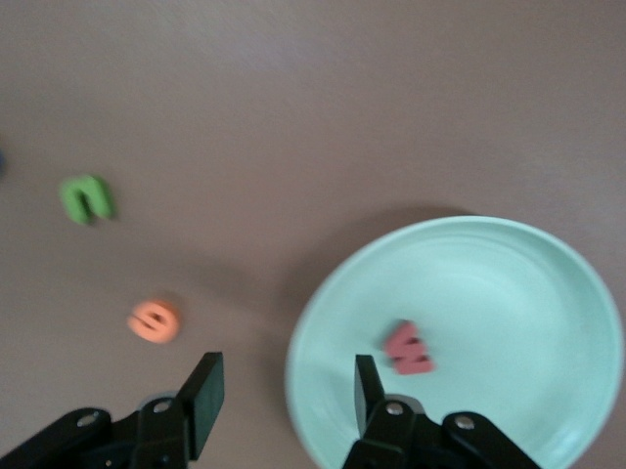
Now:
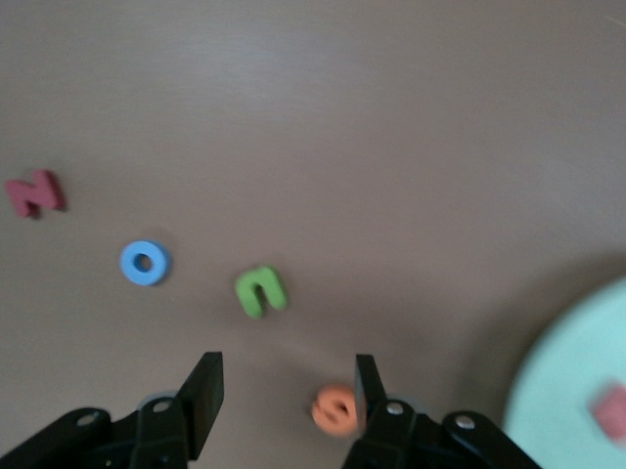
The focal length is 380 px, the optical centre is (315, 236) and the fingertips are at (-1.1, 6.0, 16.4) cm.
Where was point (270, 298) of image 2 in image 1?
[95, 207]
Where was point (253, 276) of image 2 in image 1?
[78, 183]
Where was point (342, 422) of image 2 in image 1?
[159, 330]
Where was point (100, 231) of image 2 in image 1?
out of view
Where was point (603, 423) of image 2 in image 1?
[394, 356]
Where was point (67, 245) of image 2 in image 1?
out of view
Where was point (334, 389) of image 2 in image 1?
[149, 302]
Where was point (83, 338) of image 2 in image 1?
out of view
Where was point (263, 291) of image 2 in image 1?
[88, 200]
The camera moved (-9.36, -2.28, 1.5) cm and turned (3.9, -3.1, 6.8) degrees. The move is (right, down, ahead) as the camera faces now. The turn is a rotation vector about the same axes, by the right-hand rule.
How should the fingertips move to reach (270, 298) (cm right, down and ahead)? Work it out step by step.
In image 1: (95, 207)
Lens distortion: small
Without the rotation = (95, 207) rotated by (-3.9, 3.1, -6.8) degrees = (121, 258)
Parallax in x = 121 - 270 = -149 px
Pixels from centre = 121 - 315 = -194 px
Depth = (focal length × move right - pixels from centre × move ahead) / parallax = (380 × (-9.36) - (-194) × 1.5) / (-149) = (-3556.8 - (-291)) / (-149) = -3265.8 / (-149) = 21.9 cm
Right of the camera = (x - centre x) × depth / focal length = (270 - 315) × 21.9 / 380 = -2.6 cm
Down from the camera = (y - centre y) × depth / focal length = (298 - 236) × 21.9 / 380 = 3.6 cm
Offset = (right, down, depth) - fingertips = (-2.6, 3.6, 21.9) - (-1.1, 6.0, 16.4) = (-1.5, -2.4, 5.5) cm
Is that point where the fingertips would close? no
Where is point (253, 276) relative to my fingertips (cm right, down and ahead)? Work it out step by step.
In image 1: (78, 183)
Lens distortion: small
Without the rotation = (78, 183) rotated by (-3.9, 3.1, -6.8) degrees = (104, 236)
Parallax in x = 104 - 253 = -149 px
Pixels from centre = 104 - 315 = -211 px
Depth = (focal length × move right - pixels from centre × move ahead) / parallax = (380 × (-9.36) - (-211) × 1.5) / (-149) = (-3556.8 - (-316.5)) / (-149) = -3240.3 / (-149) = 21.7 cm
Right of the camera = (x - centre x) × depth / focal length = (253 - 315) × 21.7 / 380 = -3.5 cm
Down from the camera = (y - centre y) × depth / focal length = (276 - 236) × 21.7 / 380 = 2.3 cm
Offset = (right, down, depth) - fingertips = (-3.5, 2.3, 21.7) - (-1.1, 6.0, 16.4) = (-2.4, -3.7, 5.3) cm
Is that point where the fingertips would close? no
